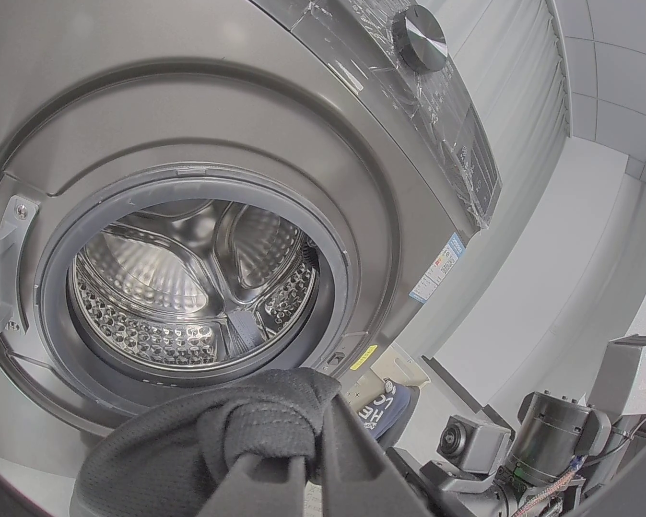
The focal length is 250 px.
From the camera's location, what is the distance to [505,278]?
79.20 inches

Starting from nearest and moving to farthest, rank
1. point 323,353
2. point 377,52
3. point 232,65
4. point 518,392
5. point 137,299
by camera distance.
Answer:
point 232,65
point 377,52
point 323,353
point 137,299
point 518,392

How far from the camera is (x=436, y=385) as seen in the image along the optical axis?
1943 millimetres

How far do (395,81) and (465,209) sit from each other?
0.712ft

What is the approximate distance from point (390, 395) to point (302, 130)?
68.7 cm

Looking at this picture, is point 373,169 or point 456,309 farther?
point 456,309

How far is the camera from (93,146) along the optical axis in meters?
0.12

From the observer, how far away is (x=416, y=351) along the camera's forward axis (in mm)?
2112

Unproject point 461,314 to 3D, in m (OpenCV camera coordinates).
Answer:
(1.323, 0.537, 2.185)

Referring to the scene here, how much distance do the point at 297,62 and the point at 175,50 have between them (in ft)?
0.27

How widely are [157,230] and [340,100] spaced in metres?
0.42

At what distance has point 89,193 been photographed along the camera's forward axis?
0.13 m

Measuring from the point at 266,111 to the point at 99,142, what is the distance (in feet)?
0.39

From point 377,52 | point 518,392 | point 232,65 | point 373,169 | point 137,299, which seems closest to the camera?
point 232,65

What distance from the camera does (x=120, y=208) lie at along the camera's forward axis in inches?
5.48

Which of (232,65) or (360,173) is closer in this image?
(232,65)

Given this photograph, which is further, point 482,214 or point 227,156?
point 482,214

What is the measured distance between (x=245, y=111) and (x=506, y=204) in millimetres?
1990

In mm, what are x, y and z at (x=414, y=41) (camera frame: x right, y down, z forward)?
(76, -173, 153)

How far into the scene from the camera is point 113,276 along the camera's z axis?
39.6 centimetres

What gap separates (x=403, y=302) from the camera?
36.3cm

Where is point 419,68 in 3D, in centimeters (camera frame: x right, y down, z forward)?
(8.4, -16.0, 17.1)

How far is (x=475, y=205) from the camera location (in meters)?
0.32
